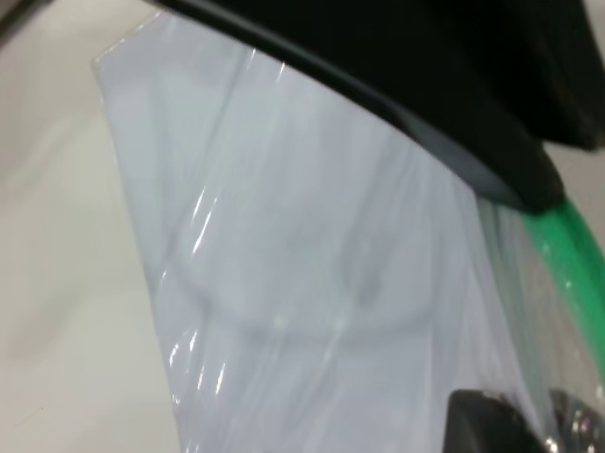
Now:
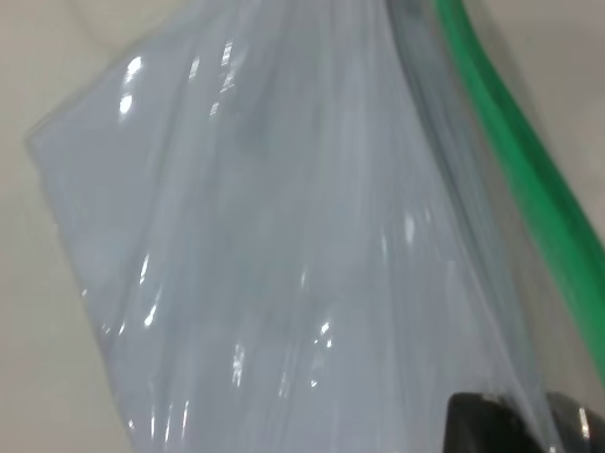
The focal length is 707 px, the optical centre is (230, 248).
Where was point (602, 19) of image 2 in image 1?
out of view
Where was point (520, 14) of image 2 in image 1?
out of view
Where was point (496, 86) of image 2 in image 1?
out of view
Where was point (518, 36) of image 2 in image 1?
out of view
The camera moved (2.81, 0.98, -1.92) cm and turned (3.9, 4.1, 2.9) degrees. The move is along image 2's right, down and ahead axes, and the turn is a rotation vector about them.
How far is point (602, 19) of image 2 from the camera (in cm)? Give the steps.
Match in image 1: out of view, so can't triangulate
Depth ≈ 25.4 cm
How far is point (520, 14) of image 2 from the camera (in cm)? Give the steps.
Match in image 1: out of view, so can't triangulate
Depth ≈ 26.8 cm
